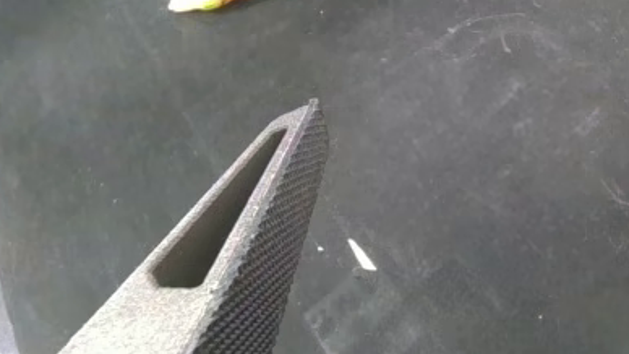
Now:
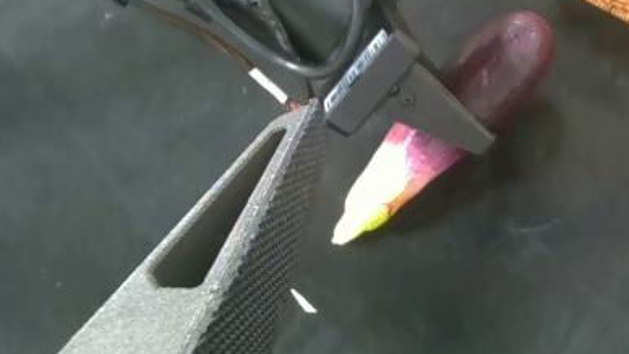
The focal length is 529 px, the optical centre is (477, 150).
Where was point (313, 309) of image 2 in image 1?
[372, 266]
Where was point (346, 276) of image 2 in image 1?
[413, 230]
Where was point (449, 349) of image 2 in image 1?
[528, 335]
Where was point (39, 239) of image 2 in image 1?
[102, 150]
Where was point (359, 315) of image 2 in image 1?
[424, 278]
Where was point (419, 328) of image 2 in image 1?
[493, 304]
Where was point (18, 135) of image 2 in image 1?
[94, 42]
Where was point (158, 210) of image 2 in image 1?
[219, 132]
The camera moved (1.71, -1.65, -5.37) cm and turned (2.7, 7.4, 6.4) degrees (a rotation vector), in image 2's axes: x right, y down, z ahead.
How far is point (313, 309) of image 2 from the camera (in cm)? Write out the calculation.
Same point in image 1: (372, 266)
Lens distortion: small
With the camera's turn undone = (372, 266) rotated by (-2.7, -7.4, -6.4) degrees = (313, 312)
Shift in y = 312 - 309 = 3 px, too small to triangulate
Depth ≈ 30.6 cm
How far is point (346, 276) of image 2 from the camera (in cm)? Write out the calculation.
Same point in image 1: (413, 230)
Lens distortion: small
With the camera's turn undone = (413, 230) rotated by (-2.7, -7.4, -6.4) degrees = (353, 269)
Shift in x = 353 - 346 = 7 px, too small to triangulate
Depth ≈ 31.0 cm
